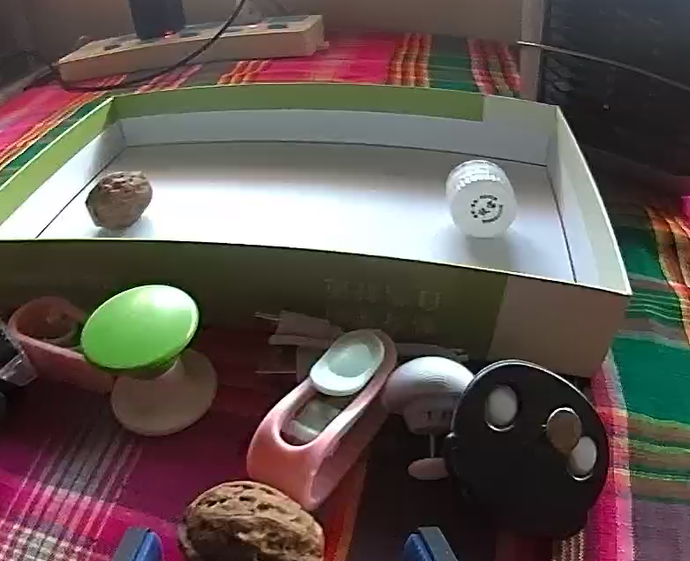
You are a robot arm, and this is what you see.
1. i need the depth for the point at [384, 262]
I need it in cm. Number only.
14.8
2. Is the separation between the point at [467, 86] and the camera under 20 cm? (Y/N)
N
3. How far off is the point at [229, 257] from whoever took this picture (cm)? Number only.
15.6
